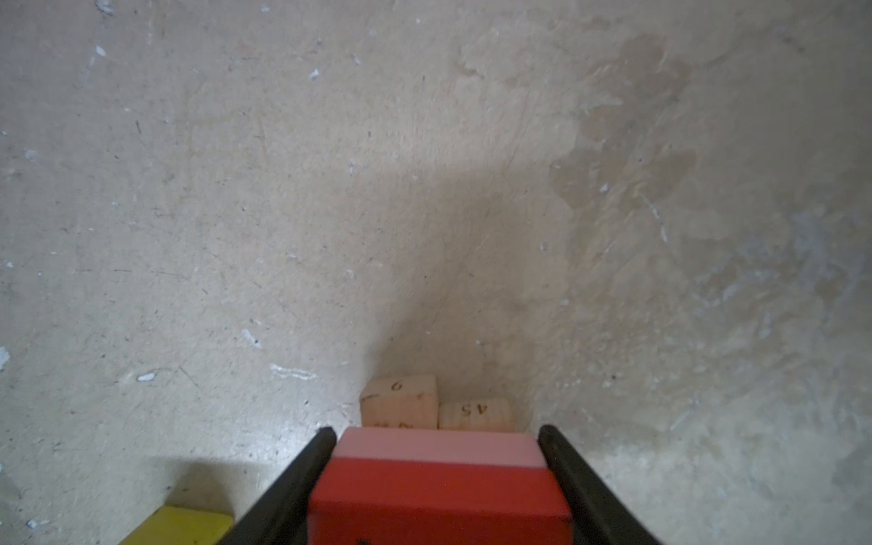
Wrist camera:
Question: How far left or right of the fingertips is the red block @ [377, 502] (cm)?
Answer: 1.2 centimeters to the left

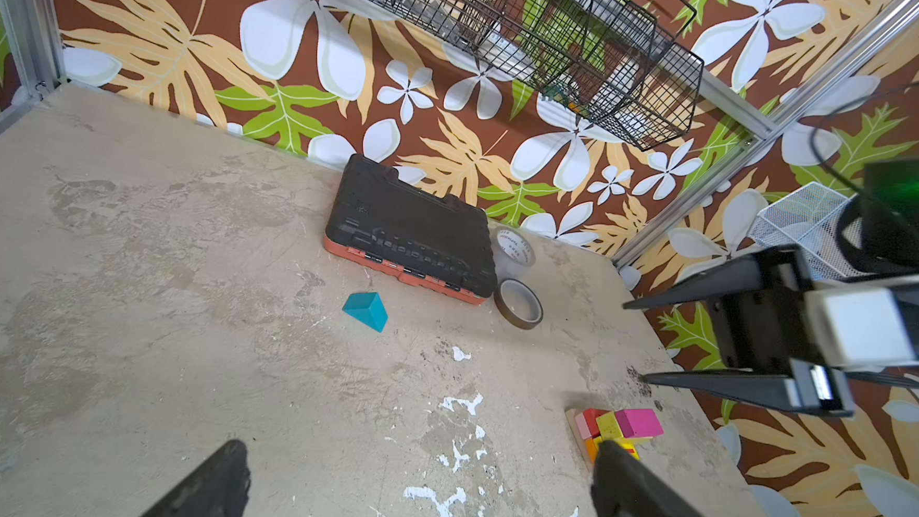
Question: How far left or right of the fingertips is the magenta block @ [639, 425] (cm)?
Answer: 27.1 centimeters to the right

